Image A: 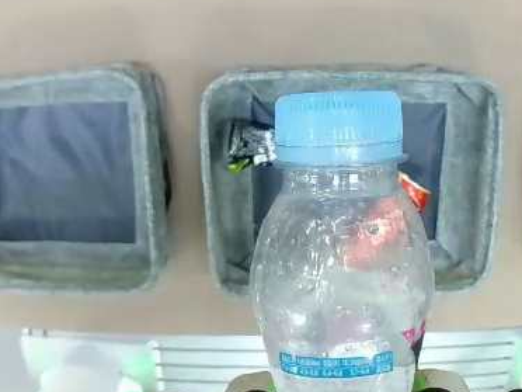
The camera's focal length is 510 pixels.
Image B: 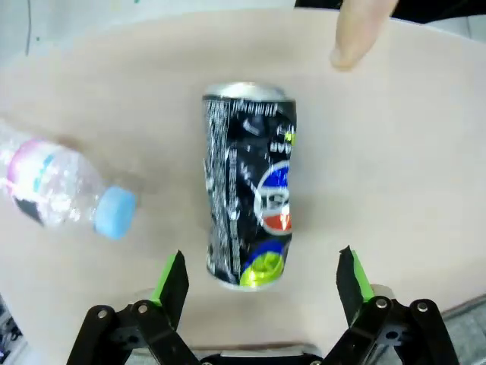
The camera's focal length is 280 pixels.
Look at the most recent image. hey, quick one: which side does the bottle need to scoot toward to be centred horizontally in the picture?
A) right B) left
A

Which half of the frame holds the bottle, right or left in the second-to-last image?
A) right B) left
A

